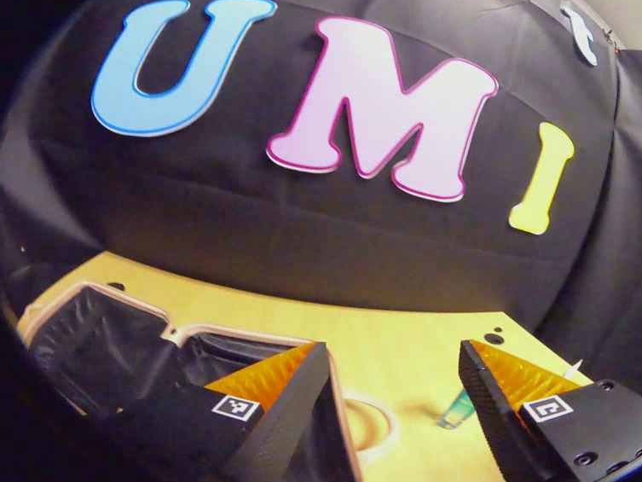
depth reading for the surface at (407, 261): 54 cm
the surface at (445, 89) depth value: 37 cm
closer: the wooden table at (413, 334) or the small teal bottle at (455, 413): the small teal bottle
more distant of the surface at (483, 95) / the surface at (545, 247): the surface at (545, 247)
